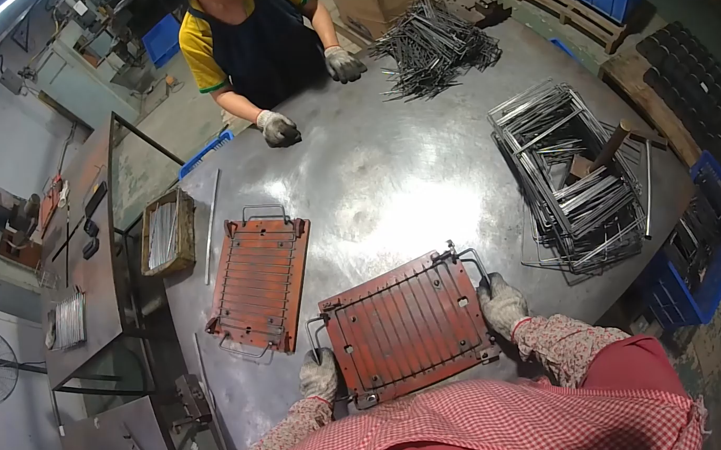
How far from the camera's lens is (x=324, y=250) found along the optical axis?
28.45 inches

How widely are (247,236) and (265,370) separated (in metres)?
0.34

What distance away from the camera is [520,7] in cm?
157.7

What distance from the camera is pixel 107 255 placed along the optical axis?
0.83 metres

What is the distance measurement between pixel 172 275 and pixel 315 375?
21.59 inches

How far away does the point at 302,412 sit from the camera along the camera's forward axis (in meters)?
0.47

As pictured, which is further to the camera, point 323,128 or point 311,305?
point 323,128

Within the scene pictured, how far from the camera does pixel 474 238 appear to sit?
63.5 centimetres

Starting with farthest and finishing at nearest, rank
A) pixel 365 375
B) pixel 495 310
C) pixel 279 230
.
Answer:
pixel 279 230, pixel 365 375, pixel 495 310

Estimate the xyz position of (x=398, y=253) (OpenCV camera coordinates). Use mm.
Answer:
(81, 61, 675)

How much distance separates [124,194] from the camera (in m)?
2.23

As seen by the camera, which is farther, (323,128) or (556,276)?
(323,128)

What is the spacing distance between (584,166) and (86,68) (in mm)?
3347

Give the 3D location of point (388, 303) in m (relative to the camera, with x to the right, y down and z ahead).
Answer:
(0.056, 0.156, 0.629)

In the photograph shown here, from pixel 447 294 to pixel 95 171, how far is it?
1440 millimetres

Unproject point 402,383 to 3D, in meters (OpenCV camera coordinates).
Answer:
(0.086, 0.308, 0.569)

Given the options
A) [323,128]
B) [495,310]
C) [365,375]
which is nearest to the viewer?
[495,310]

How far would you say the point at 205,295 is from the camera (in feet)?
2.55

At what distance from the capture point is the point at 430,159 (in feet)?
2.36

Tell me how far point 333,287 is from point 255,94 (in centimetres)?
64.8

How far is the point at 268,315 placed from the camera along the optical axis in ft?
2.28

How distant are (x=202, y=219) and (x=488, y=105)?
847 millimetres

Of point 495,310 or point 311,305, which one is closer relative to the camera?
point 495,310
